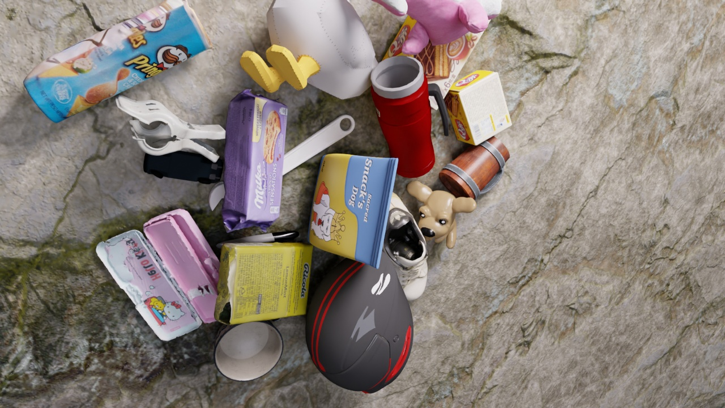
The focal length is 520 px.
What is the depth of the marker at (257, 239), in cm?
86.8
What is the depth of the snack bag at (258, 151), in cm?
77.0
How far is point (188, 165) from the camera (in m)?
0.758
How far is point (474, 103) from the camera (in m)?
0.890
